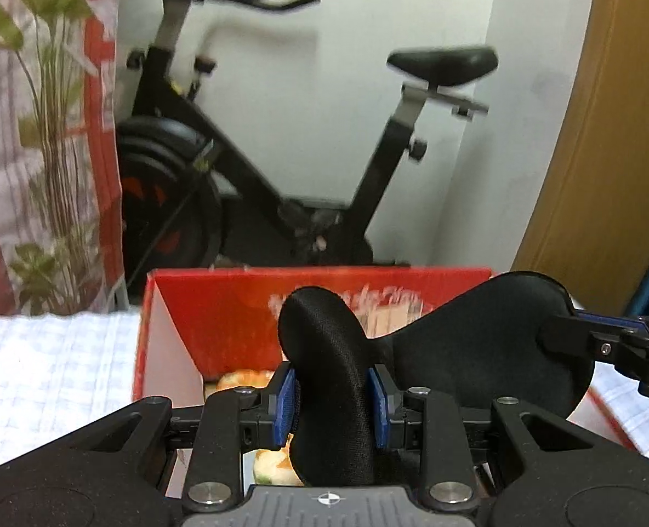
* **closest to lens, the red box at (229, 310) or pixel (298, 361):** pixel (298, 361)
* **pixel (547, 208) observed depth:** 649 millimeters
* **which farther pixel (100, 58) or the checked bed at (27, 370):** pixel (100, 58)
